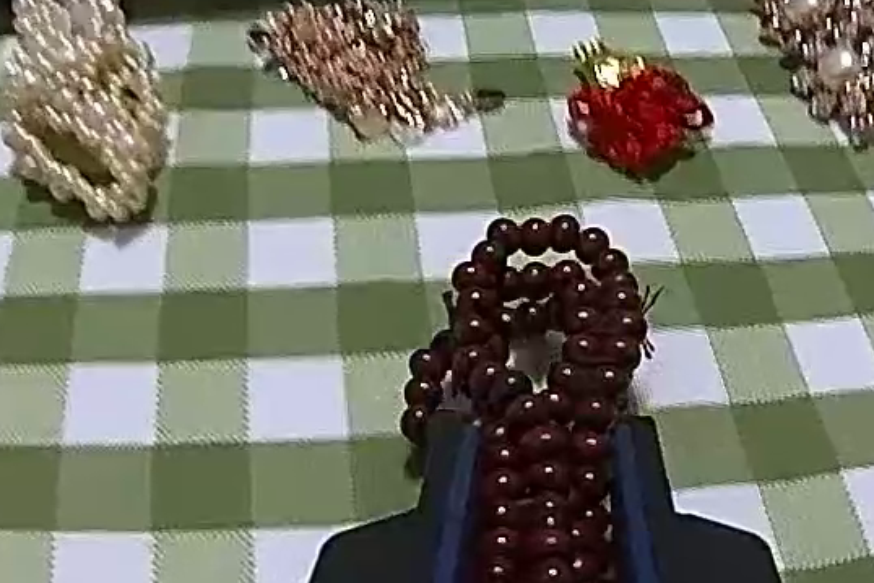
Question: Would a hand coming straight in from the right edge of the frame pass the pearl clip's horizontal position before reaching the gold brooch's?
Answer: no

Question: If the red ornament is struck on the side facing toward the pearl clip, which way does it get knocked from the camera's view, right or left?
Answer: right

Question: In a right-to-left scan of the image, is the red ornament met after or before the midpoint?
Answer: before

